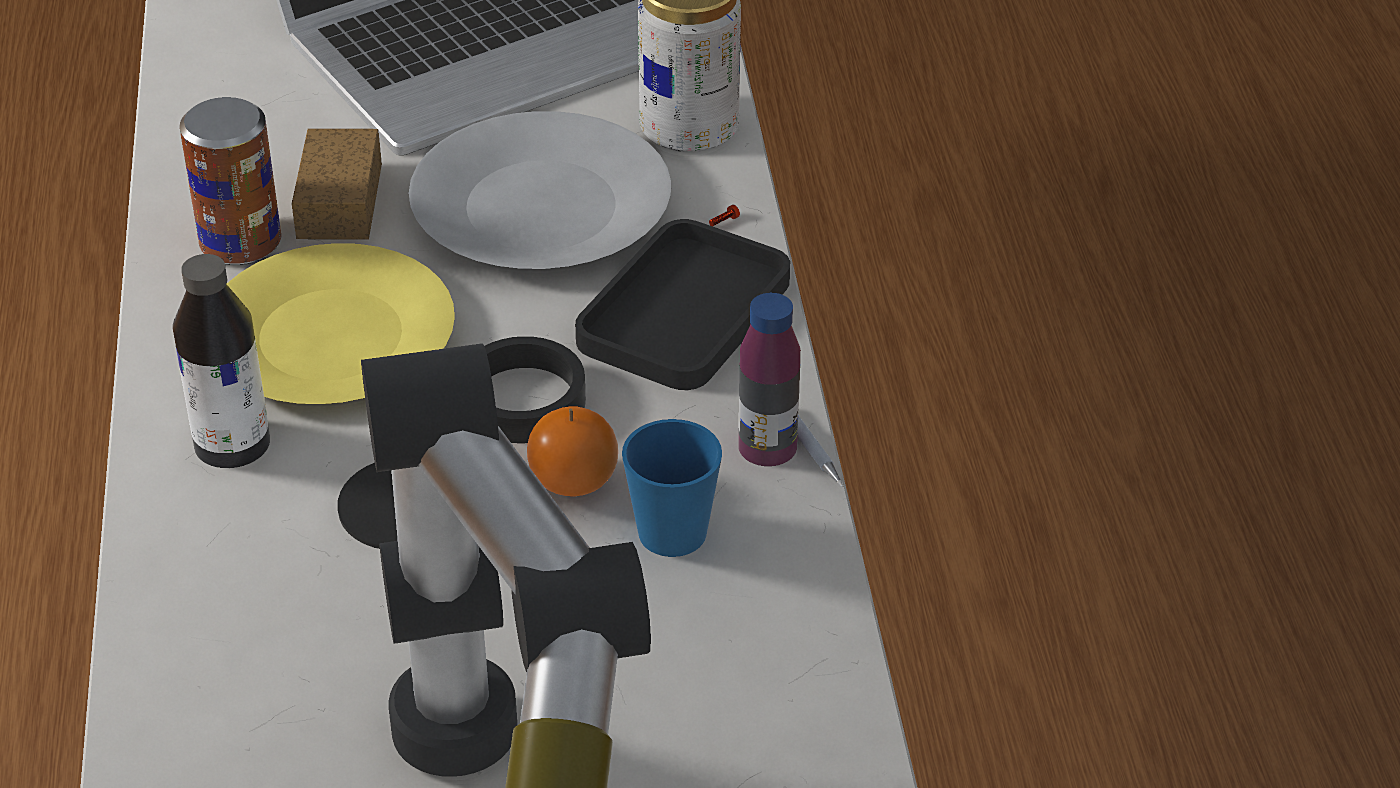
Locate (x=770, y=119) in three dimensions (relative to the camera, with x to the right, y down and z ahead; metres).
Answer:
(0.097, -0.378, 3.438)

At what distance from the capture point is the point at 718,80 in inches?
81.09

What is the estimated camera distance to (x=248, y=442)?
5.922 ft

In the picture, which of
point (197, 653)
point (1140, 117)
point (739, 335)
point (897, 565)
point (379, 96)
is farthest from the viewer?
point (1140, 117)

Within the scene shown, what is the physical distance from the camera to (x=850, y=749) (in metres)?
1.617

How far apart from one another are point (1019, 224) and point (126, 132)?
3.999ft

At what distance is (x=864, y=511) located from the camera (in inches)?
112.62

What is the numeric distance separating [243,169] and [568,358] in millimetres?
300

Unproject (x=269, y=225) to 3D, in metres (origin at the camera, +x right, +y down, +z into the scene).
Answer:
(-0.342, -0.134, 1.980)

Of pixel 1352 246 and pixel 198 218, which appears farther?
pixel 1352 246

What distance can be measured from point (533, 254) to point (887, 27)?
1.722 metres

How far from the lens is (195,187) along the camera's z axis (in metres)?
1.946

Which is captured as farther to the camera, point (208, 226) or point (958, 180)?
point (958, 180)

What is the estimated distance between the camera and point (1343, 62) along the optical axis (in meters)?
3.546

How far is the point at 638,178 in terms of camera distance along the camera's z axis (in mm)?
2057

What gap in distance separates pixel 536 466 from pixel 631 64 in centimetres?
54.3

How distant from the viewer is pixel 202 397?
5.807 feet
